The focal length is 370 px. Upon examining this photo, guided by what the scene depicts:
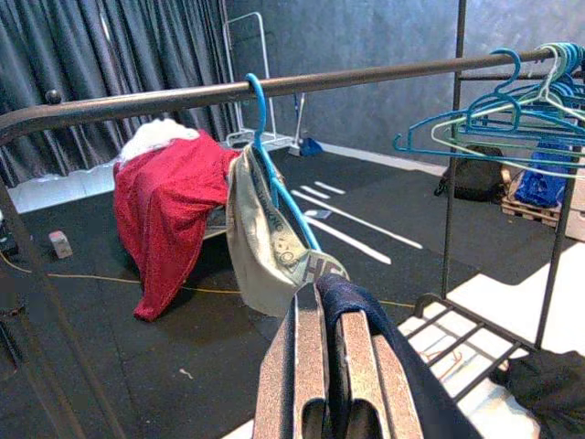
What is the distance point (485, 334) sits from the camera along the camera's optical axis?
1151 mm

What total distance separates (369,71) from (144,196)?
1118 millimetres

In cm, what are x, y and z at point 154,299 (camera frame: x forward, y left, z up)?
(131.4, 50.1, -28.4)

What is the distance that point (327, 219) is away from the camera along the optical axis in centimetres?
191.9

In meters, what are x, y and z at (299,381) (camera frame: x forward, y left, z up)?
(0.069, -0.001, -0.030)

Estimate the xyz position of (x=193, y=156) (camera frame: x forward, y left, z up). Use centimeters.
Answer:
(149.3, 41.3, 25.4)

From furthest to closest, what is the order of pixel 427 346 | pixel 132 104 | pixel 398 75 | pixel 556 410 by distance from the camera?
1. pixel 427 346
2. pixel 556 410
3. pixel 398 75
4. pixel 132 104

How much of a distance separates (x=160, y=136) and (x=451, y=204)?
1230 mm

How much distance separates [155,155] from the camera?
154.2 cm

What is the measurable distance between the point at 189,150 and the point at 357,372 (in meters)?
1.55

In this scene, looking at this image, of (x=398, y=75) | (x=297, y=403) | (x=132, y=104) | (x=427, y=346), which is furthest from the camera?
(x=427, y=346)

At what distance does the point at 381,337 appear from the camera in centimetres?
8.1

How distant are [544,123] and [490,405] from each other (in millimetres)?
753

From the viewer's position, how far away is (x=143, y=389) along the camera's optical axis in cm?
105.4

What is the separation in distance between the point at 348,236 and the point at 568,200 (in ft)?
3.38

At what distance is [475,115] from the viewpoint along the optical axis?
684 mm

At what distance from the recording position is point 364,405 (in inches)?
2.61

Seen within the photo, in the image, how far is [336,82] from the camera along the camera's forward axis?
379 millimetres

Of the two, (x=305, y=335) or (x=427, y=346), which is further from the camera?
(x=427, y=346)

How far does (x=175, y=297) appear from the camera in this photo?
142.8cm

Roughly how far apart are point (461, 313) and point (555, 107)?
660 mm

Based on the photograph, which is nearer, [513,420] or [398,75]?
[398,75]
